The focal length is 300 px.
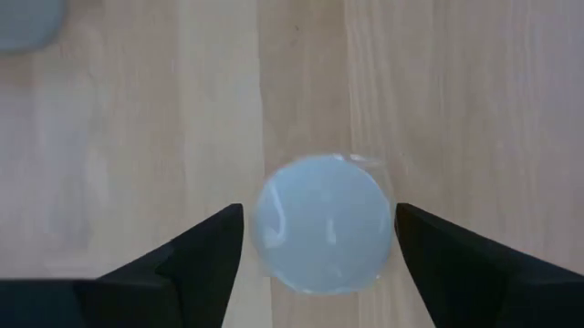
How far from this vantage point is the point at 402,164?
0.153 meters

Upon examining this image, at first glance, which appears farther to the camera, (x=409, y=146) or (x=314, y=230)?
(x=409, y=146)

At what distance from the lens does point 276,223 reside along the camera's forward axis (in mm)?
93

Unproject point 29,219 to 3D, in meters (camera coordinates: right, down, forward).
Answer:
(-0.161, 0.032, 0.178)

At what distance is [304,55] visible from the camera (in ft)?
0.523

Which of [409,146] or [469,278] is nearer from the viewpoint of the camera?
[469,278]

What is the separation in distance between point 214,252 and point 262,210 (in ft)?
0.070

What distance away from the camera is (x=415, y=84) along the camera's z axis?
0.501 feet

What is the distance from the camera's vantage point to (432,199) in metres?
0.152

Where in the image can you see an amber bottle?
[321, 223]

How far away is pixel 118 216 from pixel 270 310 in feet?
0.339

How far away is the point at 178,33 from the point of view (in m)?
0.168

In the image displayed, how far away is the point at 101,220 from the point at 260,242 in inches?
5.08

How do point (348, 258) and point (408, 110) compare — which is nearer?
point (348, 258)

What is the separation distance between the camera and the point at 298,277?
93 millimetres

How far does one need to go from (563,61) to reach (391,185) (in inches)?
4.07

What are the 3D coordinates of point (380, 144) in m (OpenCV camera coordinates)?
(0.045, -0.012, 0.155)

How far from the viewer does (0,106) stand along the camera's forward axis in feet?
0.592
